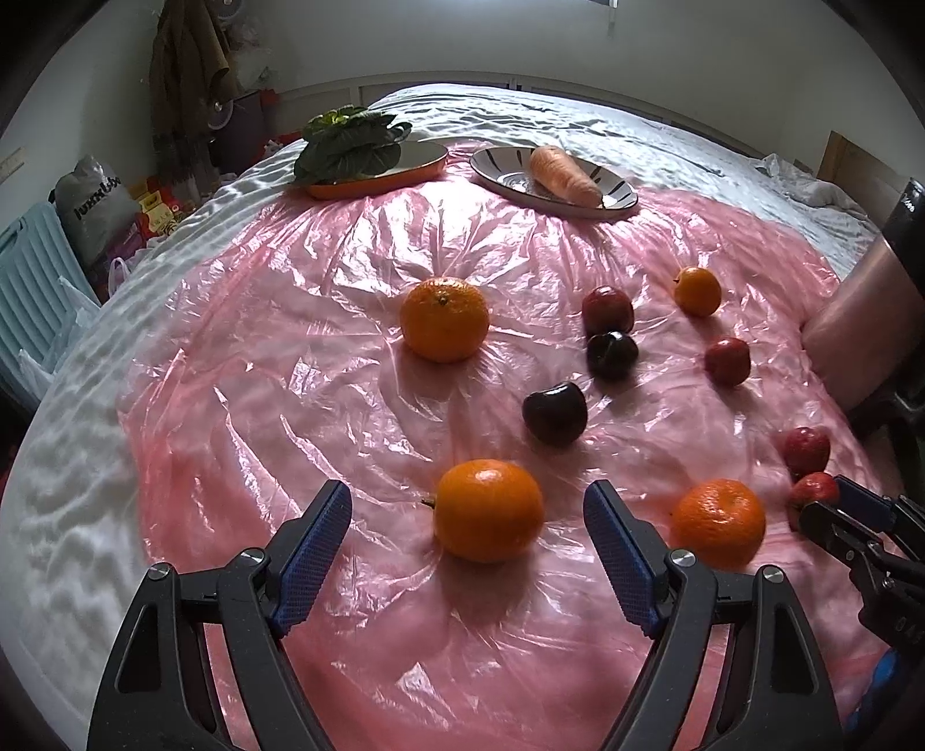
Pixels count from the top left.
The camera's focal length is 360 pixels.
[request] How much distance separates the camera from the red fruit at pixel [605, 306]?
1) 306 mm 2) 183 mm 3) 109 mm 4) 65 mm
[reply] 2) 183 mm
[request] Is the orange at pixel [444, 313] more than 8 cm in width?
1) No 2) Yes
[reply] 1) No
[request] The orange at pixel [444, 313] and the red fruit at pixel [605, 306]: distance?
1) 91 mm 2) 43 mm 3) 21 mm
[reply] 1) 91 mm
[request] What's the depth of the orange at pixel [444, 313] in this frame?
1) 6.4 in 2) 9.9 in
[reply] 1) 6.4 in
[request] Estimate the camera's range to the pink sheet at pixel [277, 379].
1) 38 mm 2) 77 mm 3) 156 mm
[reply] 3) 156 mm
